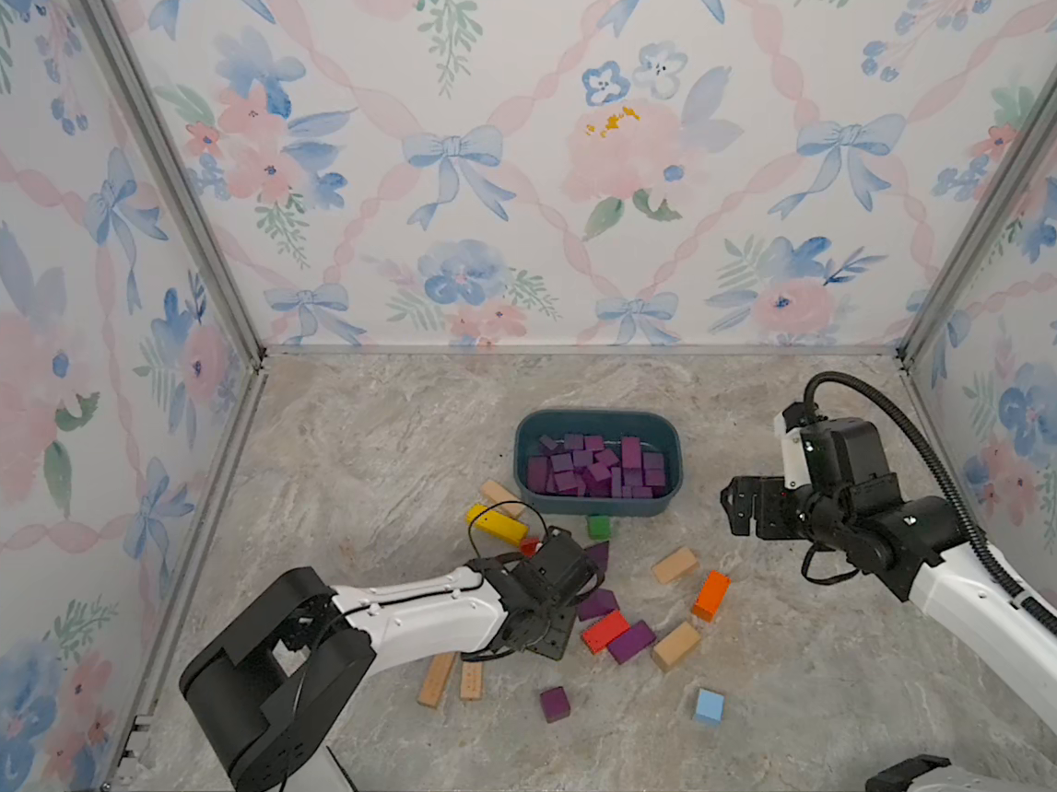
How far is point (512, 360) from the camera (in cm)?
122.1
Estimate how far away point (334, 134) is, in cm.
96.3
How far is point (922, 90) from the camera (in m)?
0.917
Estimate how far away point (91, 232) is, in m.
0.829
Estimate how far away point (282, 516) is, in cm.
102.1
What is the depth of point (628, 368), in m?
1.217
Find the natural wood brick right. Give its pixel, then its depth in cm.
(683, 562), 96.5 cm
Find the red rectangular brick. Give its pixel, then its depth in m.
(596, 636), 0.903 m
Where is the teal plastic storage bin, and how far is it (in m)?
(596, 462), 1.041 m
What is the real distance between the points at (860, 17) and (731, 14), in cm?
15.8
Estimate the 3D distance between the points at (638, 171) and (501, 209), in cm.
21.2
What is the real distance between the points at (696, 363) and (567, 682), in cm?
60.7
